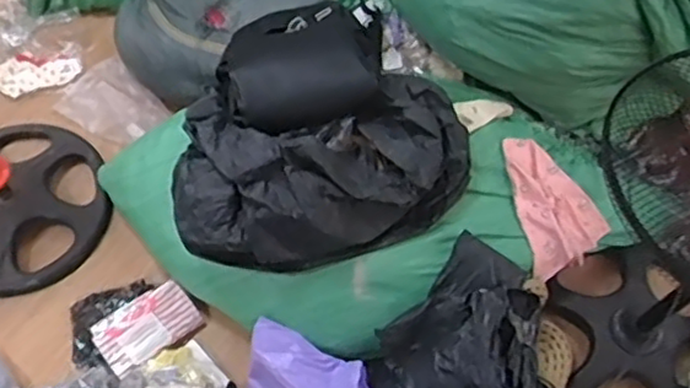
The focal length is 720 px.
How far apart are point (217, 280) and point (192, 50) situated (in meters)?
0.59

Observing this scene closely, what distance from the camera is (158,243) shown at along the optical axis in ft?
5.25

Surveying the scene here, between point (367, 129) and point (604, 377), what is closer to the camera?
point (367, 129)

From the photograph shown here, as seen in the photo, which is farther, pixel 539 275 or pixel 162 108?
pixel 162 108

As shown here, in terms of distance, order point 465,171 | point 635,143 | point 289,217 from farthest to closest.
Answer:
1. point 635,143
2. point 465,171
3. point 289,217

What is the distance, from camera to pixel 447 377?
1360mm

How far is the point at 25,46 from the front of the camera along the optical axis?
1990 mm

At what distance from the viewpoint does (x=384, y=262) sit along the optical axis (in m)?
1.48

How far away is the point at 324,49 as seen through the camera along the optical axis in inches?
57.37

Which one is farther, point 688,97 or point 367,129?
point 688,97

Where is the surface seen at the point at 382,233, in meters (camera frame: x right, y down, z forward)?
(0.076, 0.081, 1.454)

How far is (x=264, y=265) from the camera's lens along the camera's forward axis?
141.8 centimetres

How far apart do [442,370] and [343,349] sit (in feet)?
0.85

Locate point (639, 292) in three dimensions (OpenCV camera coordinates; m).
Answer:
(0.651, 0.219, 1.582)

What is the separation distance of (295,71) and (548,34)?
1.709 ft

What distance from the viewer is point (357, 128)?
1.44 metres

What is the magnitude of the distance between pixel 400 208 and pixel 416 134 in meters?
0.15

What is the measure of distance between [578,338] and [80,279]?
1.16 meters

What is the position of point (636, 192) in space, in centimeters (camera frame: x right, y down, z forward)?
(68.9, -0.4, 168.9)

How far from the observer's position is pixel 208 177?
1.40 m

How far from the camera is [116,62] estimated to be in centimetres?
196.8

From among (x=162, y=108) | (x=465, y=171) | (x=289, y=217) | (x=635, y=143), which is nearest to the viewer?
(x=289, y=217)

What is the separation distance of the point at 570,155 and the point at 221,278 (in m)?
0.81
